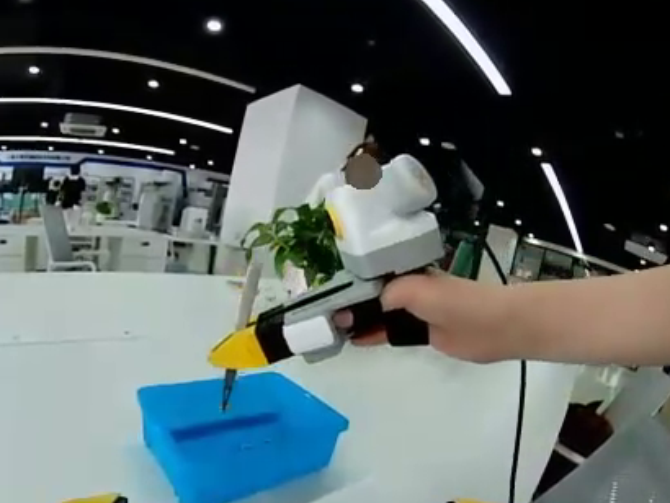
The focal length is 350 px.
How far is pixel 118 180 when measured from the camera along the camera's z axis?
457.8 cm

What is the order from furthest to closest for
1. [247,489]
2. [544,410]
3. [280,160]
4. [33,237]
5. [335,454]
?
[280,160] > [33,237] > [544,410] > [335,454] > [247,489]

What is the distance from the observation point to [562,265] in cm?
490.7

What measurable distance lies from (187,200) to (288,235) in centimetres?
475.4

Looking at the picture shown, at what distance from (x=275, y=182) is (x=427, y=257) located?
3.085 metres

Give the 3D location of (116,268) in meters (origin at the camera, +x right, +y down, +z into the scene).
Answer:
(-1.711, 0.054, 2.351)

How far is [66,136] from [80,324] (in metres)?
5.528

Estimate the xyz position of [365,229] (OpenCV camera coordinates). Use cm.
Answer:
(1.9, -1.4, 22.2)

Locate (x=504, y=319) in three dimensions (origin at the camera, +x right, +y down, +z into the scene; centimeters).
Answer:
(11.0, 3.8, 20.2)

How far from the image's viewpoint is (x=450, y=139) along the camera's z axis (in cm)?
370.4

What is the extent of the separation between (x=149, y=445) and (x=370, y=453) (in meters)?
0.235

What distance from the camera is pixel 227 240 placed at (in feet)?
11.814

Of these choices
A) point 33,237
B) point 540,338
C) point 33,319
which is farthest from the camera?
point 33,237

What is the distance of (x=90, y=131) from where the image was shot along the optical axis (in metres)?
4.227

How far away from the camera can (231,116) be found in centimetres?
465.4

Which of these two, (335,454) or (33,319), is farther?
(33,319)

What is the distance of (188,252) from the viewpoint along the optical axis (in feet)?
13.145

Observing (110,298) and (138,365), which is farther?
(110,298)

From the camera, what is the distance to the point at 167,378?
1.273 ft

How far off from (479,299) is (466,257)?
2070 mm

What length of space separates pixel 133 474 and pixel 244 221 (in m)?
3.373

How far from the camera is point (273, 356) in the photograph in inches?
8.78

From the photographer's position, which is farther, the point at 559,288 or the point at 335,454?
the point at 335,454
